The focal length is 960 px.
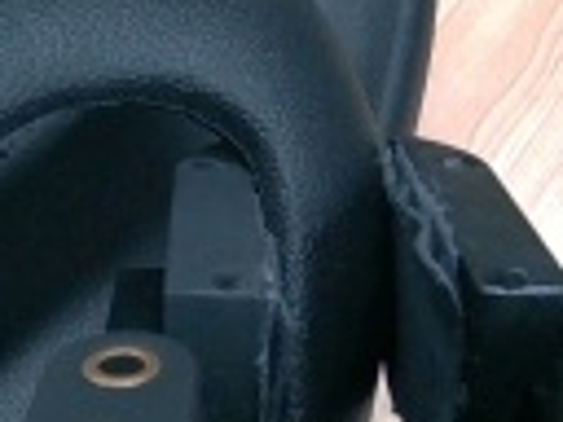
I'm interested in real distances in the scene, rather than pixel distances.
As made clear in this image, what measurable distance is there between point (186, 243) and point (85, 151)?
47 mm

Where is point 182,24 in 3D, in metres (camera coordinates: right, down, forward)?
(-0.009, -0.018, 0.090)

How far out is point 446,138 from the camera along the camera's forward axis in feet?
0.723

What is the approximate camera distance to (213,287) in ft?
0.252

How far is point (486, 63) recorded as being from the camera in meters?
0.229

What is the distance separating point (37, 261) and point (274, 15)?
48mm

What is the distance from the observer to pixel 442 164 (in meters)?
0.096

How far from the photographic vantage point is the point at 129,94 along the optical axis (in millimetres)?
89

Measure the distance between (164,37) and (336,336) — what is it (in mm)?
33

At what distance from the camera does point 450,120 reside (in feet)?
0.728

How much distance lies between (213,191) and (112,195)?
0.118 ft

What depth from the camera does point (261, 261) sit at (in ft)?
0.264

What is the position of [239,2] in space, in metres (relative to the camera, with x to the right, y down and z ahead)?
(-0.004, -0.020, 0.092)

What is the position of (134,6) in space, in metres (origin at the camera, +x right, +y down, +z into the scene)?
(-0.014, -0.019, 0.089)

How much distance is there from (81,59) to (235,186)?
0.062ft

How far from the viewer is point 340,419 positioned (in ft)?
0.311

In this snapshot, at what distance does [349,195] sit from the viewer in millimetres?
95
